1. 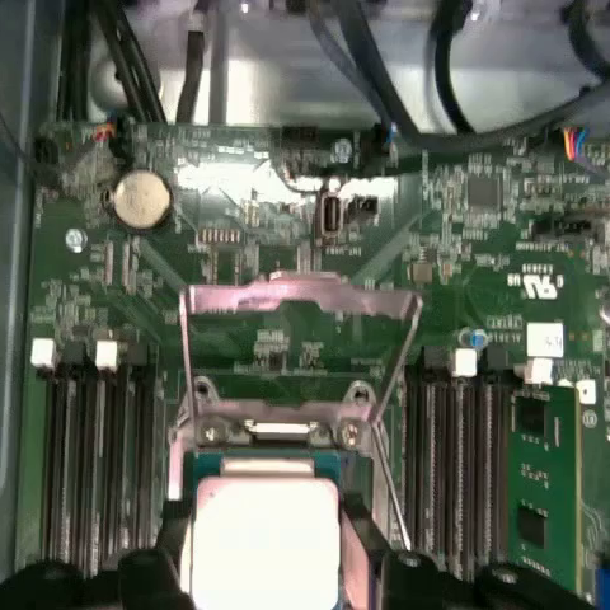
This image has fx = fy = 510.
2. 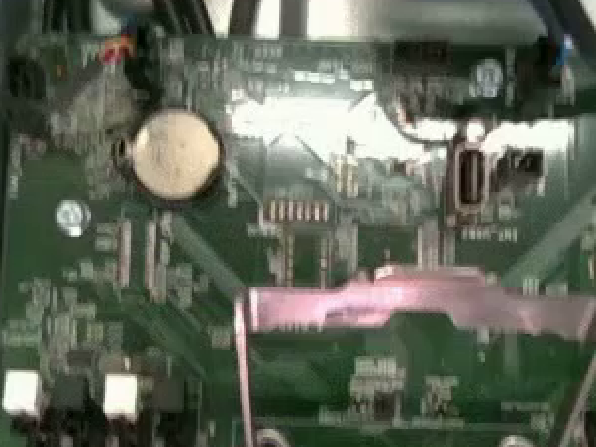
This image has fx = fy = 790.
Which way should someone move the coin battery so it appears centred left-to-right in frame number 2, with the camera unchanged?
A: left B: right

B

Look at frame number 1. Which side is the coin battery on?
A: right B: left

B

